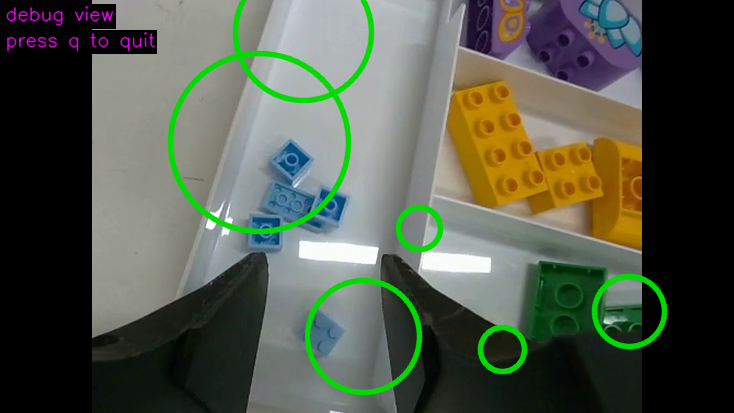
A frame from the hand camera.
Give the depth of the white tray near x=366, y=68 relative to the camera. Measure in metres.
0.243 m
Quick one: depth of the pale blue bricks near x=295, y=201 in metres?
0.213 m
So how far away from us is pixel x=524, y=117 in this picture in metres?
0.256 m
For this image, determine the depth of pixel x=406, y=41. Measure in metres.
0.253 m
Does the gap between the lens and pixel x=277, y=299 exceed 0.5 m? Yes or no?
no
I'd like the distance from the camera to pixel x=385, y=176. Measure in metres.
0.230 m
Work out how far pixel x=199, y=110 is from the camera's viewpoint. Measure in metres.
0.218 m
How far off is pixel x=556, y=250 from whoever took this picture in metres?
0.233 m
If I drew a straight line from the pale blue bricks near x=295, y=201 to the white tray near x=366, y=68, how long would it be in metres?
0.089 m
